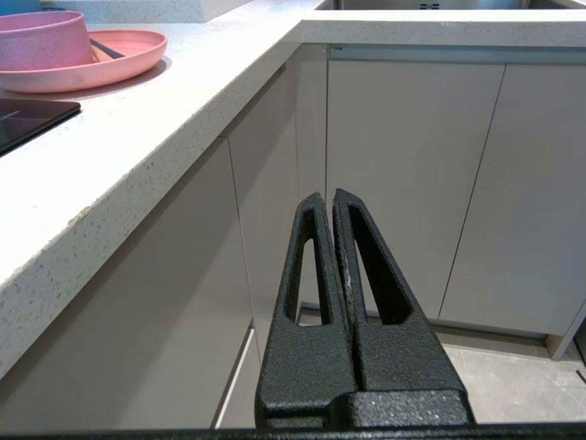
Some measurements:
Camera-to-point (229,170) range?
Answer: 48.4 centimeters
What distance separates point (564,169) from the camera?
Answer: 76.8 centimeters
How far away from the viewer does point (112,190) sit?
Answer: 23.7 centimeters
